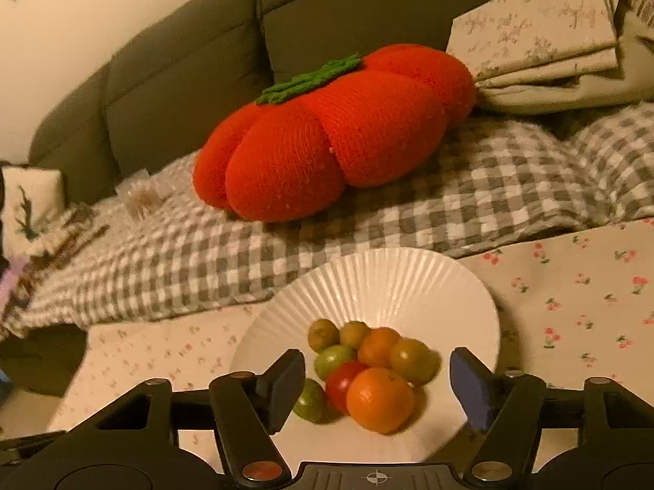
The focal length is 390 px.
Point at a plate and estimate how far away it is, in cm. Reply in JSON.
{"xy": [422, 294], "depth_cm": 31.8}
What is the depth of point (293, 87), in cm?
44.4
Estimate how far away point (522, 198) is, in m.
0.347
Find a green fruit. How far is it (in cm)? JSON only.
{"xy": [335, 355], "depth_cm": 29.3}
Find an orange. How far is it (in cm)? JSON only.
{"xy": [378, 398], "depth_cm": 22.6}
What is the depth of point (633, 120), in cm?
36.7
